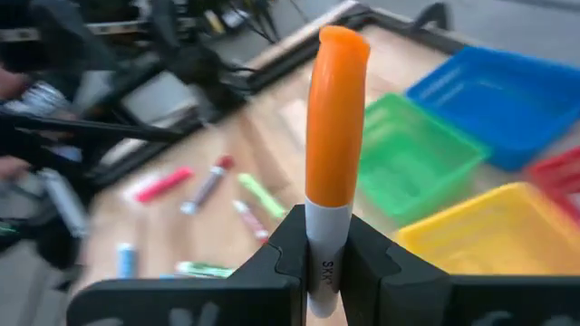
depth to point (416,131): 0.363 m
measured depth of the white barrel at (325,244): 0.077 m
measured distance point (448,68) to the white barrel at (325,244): 0.384 m
